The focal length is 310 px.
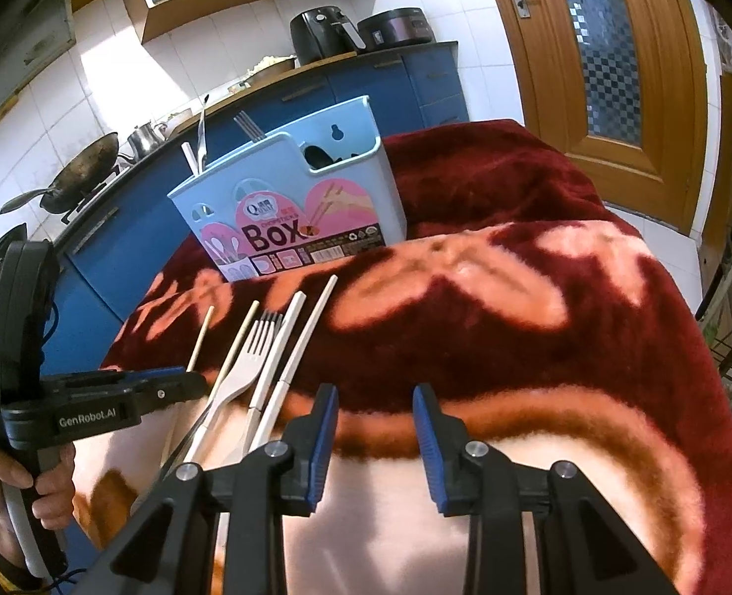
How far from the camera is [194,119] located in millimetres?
532

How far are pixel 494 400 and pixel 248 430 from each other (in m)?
0.123

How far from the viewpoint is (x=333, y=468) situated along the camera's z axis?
0.118m

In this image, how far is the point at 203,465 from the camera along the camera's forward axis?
0.138 metres

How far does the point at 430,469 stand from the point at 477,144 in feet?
1.189

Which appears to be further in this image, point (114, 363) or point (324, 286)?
point (114, 363)

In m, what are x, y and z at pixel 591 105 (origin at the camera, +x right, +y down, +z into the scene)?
(0.906, -0.805, 0.793)

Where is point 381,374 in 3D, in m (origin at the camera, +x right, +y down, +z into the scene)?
(0.008, 0.038, 0.147)

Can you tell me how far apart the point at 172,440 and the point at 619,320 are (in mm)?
279

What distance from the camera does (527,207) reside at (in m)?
0.225

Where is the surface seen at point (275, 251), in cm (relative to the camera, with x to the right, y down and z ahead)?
(-7.6, -3.9, 24.6)

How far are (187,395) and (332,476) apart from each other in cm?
11.8

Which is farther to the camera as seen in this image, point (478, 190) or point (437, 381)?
point (478, 190)

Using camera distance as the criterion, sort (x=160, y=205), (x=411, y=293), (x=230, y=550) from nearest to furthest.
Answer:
(x=230, y=550)
(x=411, y=293)
(x=160, y=205)

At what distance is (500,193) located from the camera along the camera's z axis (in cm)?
24.0

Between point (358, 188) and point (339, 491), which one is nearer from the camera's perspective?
point (339, 491)

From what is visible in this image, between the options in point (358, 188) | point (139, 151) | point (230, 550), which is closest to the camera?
point (230, 550)

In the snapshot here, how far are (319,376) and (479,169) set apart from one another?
0.803ft

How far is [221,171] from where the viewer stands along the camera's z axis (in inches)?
7.75

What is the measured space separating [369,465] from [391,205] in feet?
0.578

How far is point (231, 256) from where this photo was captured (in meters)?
0.258

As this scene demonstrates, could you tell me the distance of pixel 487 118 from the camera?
120.2 centimetres

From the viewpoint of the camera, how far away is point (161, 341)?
25.1 cm
